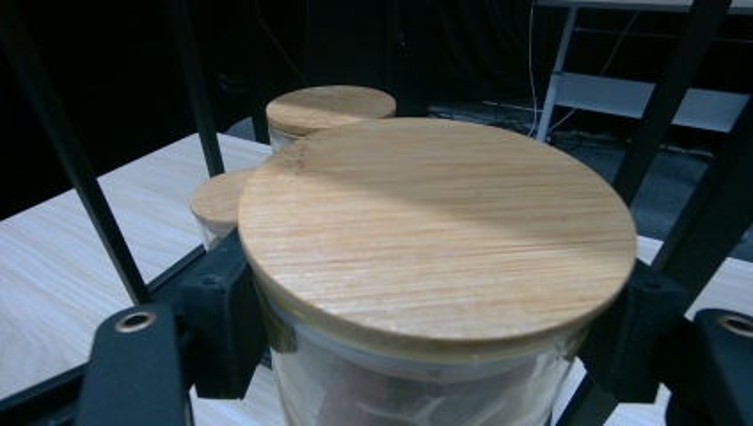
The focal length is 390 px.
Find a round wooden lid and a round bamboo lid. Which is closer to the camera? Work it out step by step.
Round wooden lid: at (437, 236), depth ~ 6.5 cm
Round bamboo lid: at (215, 197), depth ~ 24.5 cm
Comparison: 6.5 < 24.5
Answer: round wooden lid
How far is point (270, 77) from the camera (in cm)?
155.3
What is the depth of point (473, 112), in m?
2.20
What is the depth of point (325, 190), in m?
0.08
